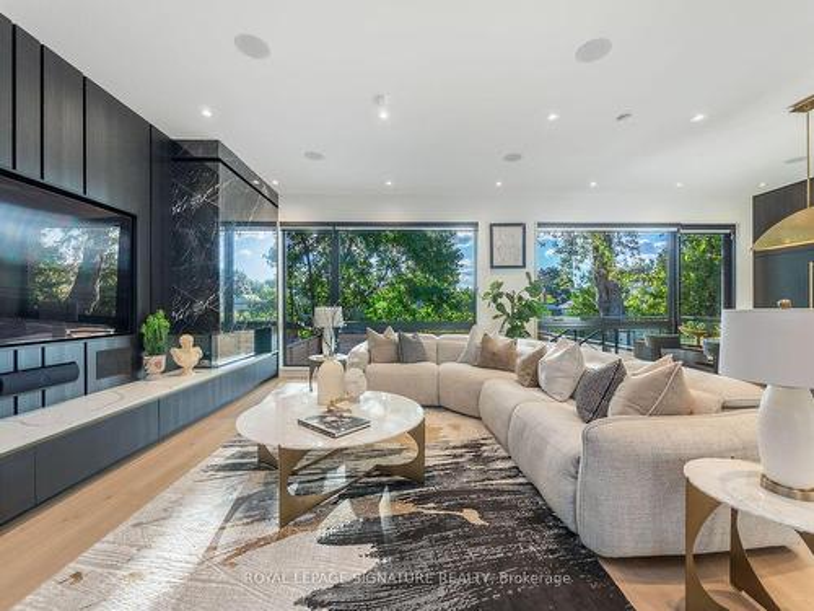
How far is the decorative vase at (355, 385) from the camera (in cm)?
263.1
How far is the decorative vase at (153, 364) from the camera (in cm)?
343.7
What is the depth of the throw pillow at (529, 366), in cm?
317.2
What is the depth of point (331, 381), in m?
2.56
